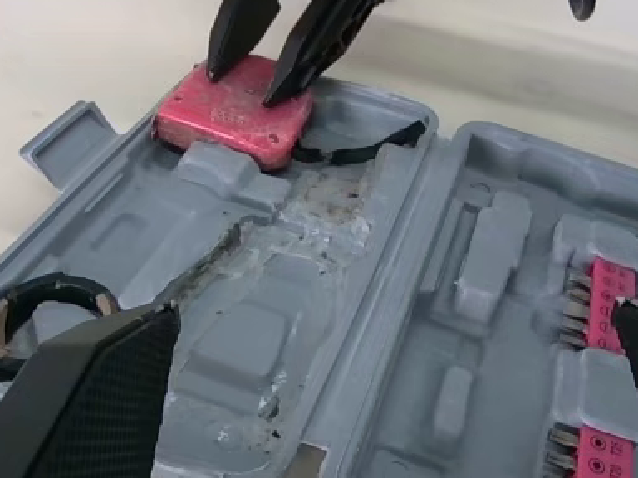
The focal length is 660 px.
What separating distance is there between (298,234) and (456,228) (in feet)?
0.203

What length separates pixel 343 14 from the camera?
27.8 cm

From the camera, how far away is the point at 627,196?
275mm

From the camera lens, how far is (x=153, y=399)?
0.091 meters

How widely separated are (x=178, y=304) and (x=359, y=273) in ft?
0.208

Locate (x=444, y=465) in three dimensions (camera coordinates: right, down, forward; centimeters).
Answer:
(3.7, 6.8, 19.0)

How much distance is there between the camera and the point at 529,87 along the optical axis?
0.370 meters

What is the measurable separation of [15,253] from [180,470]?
10.1 centimetres

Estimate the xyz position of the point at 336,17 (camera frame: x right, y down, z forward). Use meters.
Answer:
(0.007, -0.093, 0.277)

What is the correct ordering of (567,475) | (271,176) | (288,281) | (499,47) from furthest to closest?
(499,47) → (271,176) → (288,281) → (567,475)

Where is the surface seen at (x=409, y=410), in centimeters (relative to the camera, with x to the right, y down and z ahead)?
(2.8, 5.4, 20.1)

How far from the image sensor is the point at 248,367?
0.209 metres

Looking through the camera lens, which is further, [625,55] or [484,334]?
[625,55]

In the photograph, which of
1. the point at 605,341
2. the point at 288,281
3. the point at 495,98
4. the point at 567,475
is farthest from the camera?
the point at 495,98

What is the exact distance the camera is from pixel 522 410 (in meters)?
0.206

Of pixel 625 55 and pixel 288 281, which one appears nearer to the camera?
pixel 288 281

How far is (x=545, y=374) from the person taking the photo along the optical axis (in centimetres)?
21.6

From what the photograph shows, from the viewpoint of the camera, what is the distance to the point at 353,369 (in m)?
0.197

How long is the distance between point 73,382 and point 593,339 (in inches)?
7.49

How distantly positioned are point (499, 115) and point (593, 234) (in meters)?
0.119

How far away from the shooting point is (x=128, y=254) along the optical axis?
0.241 m

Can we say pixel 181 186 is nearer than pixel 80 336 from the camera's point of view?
No

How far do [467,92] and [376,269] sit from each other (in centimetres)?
17.2
